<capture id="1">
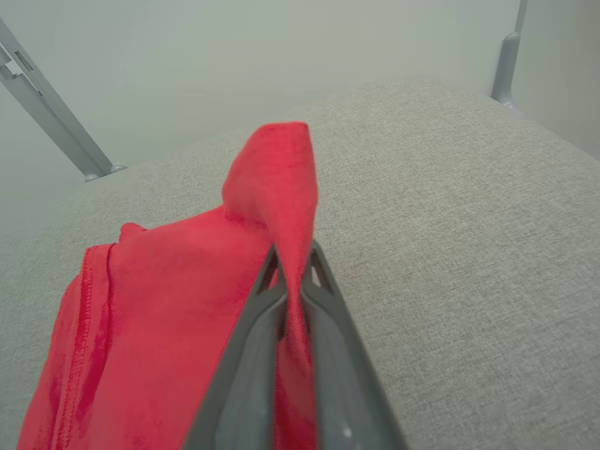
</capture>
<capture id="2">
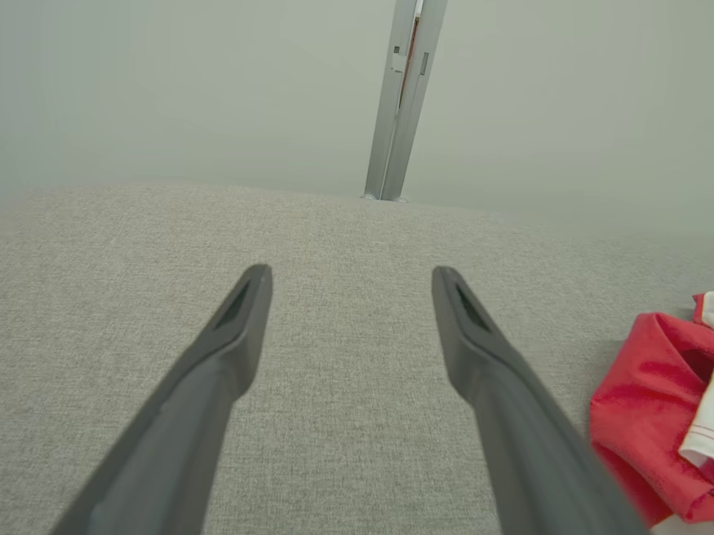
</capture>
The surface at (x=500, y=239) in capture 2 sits 16.0 in from the camera.
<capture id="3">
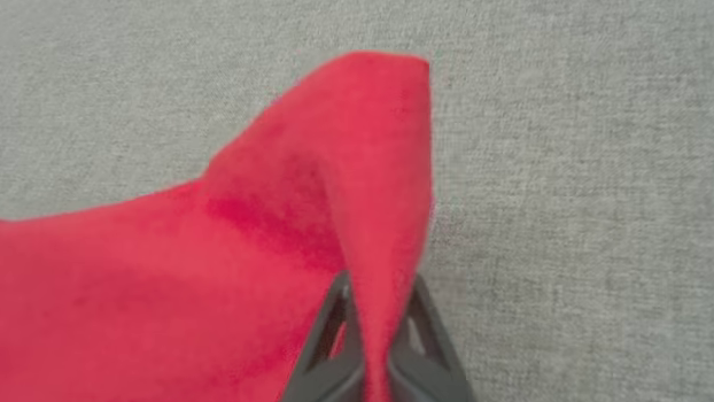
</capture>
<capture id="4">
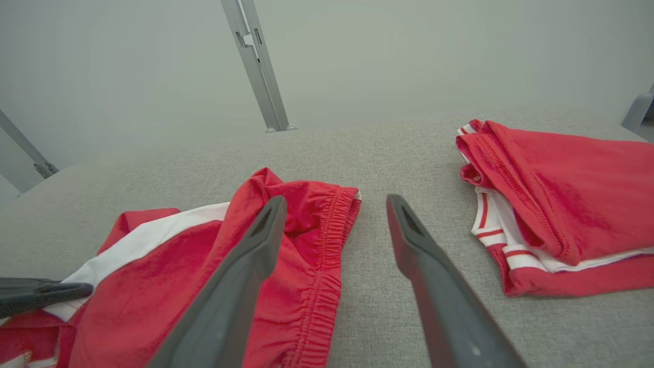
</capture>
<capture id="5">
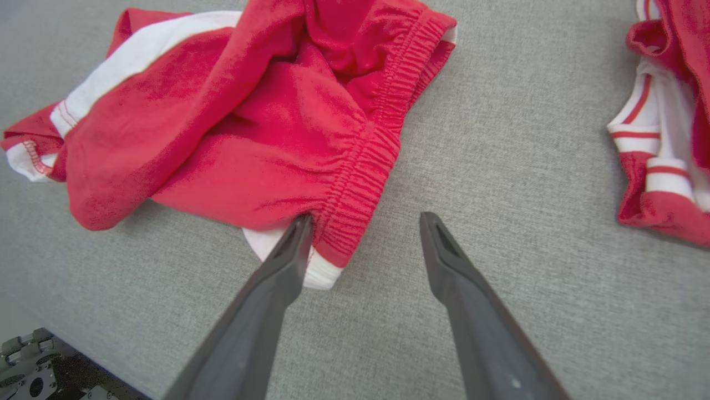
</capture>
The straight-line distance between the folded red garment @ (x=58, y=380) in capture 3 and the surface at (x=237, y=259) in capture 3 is 2.4 in.
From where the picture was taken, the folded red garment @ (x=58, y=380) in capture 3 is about 5.9 in away.
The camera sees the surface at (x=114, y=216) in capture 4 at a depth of 12.6 in.
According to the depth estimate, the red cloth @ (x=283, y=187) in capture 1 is 3.8 in from the camera.
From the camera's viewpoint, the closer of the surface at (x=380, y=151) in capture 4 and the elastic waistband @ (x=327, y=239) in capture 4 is the elastic waistband @ (x=327, y=239) in capture 4.
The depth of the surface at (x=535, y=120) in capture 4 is 13.8 in.
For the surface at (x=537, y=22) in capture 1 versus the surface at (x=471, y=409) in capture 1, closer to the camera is the surface at (x=471, y=409) in capture 1.
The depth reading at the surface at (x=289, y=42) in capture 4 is 24.4 in.
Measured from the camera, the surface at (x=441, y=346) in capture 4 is 2.5 in away.
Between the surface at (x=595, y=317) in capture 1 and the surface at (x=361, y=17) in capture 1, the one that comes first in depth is the surface at (x=595, y=317) in capture 1.
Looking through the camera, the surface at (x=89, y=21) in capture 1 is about 19.4 in away.
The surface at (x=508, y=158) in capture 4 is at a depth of 8.8 in.
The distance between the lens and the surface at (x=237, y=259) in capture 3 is 5.8 in.
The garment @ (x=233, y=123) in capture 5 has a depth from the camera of 6.0 in.
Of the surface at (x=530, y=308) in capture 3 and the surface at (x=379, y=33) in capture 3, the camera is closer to the surface at (x=530, y=308) in capture 3.
